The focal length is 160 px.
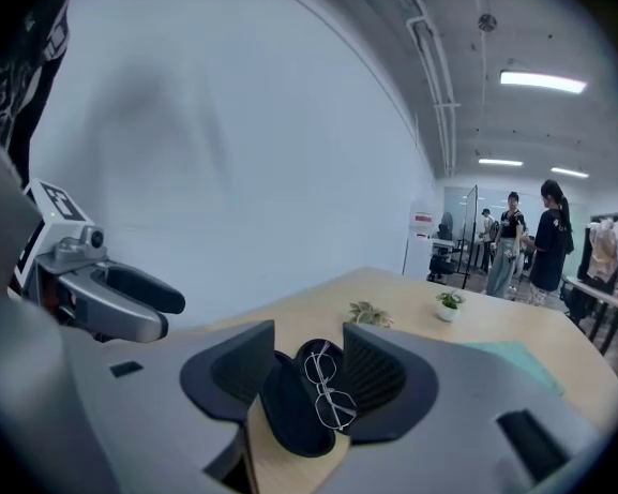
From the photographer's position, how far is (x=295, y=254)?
583 millimetres

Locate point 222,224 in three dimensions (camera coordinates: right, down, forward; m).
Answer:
(-0.228, -0.058, 0.390)

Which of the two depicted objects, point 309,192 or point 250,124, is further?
point 309,192

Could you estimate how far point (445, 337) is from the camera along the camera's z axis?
0.961 feet

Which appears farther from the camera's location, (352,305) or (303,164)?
(303,164)

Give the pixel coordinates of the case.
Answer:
(291, 407)

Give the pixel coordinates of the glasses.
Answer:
[329, 389]

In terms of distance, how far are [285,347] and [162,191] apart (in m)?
0.430

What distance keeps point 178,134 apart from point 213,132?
0.090 m

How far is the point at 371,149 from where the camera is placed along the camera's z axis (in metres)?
0.900

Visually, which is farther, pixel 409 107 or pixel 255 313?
pixel 409 107

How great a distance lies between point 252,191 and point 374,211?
837 mm

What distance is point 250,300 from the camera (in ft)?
1.567

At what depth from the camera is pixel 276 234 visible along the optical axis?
515mm

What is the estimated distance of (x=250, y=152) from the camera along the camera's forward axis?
40.6 centimetres

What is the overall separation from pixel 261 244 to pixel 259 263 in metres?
0.057

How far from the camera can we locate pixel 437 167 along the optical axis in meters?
3.563

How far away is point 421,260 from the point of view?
1754mm

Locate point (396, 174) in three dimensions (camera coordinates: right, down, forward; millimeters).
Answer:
(804, -661, 1290)
